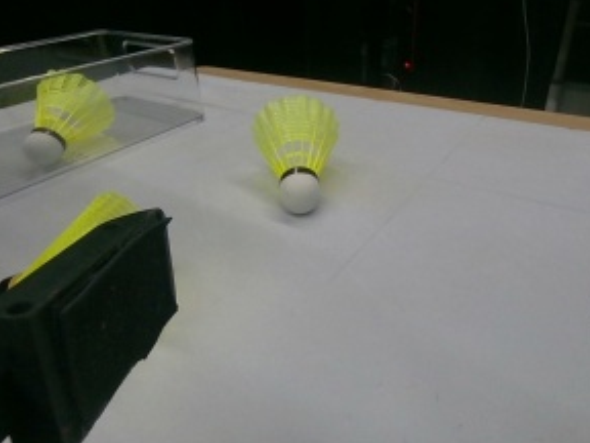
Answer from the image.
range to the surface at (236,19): 131 cm
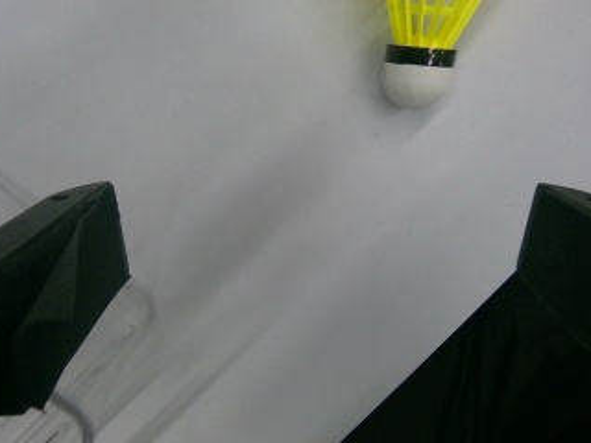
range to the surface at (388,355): 20 cm
